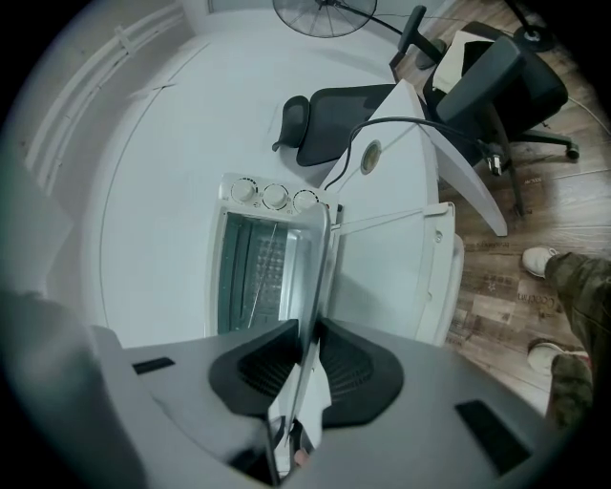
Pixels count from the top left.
Depth-wise, of the spot at pixel (x=366, y=252) and the spot at pixel (x=217, y=302), the nearer is the spot at pixel (x=366, y=252).
The distance from the camera to the spot at pixel (x=266, y=132) exceeds that to the spot at pixel (x=418, y=146) by 52 cm.
When the spot at pixel (x=320, y=143) and the spot at pixel (x=283, y=169) are compared by camera distance, the farther is the spot at pixel (x=283, y=169).
Taking depth into account, the spot at pixel (x=217, y=302) and the spot at pixel (x=194, y=333) are 63 cm apart.
The picture puts the spot at pixel (x=194, y=333) at a depth of 58 cm.
